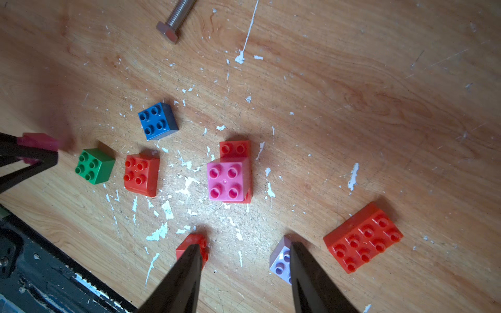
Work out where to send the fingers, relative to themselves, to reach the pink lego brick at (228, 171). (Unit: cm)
left: 1.5 cm, then up: 1.0 cm, then forward: 6.2 cm

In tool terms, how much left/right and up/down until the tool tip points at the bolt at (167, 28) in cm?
left: 8.5 cm, then up: 11.5 cm

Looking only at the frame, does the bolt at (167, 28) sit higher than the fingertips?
yes

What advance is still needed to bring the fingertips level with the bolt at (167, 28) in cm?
approximately 16.2 cm

